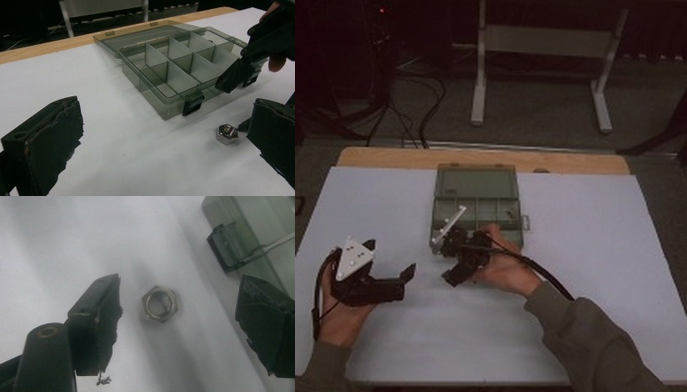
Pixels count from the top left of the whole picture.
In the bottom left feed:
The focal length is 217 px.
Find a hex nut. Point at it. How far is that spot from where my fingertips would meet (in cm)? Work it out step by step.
Where the fingertips would meet: at (174, 291), depth: about 11.2 cm
Hex nut: at (159, 304), depth: about 13.0 cm
Forward = object depth - fingertip depth = 13.0 - 11.2 = 1.8 cm
Right of the fingertips: about -0.7 cm
Down from the fingertips: about 0.8 cm
Total distance = sqrt(forward^2 + right^2 + down^2) = sqrt(1.8^2 + (-0.7)^2 + 0.8^2) = 2.1 cm
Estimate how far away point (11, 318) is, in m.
0.136
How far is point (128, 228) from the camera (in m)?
0.147
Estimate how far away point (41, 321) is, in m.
0.136
